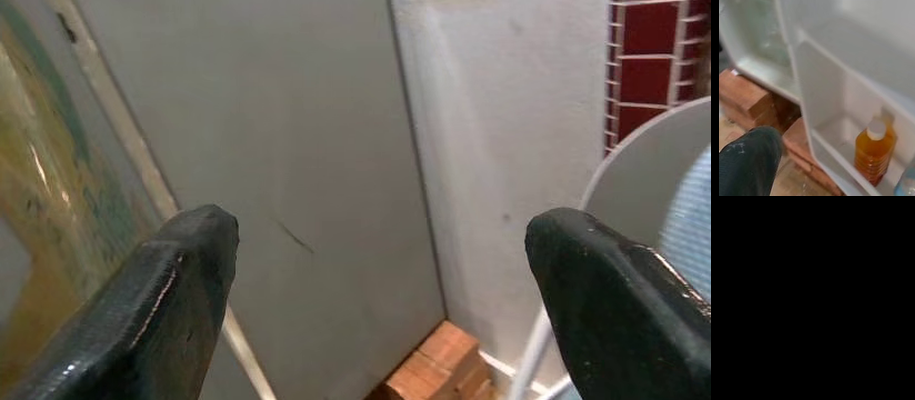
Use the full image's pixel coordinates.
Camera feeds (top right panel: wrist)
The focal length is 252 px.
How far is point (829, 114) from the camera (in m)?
0.50
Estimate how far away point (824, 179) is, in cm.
78.6
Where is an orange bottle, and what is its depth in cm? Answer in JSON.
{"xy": [875, 152], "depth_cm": 42.1}
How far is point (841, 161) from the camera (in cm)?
46.2
